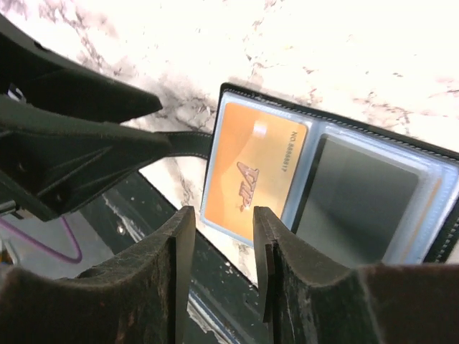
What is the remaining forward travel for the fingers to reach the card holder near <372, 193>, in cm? 1.0 centimetres from the fingertips.
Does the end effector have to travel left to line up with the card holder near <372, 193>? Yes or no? no
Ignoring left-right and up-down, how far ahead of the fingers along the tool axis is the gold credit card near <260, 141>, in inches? Approx. 2.2 inches.
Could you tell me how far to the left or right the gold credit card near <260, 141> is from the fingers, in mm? Around 21 millimetres right.
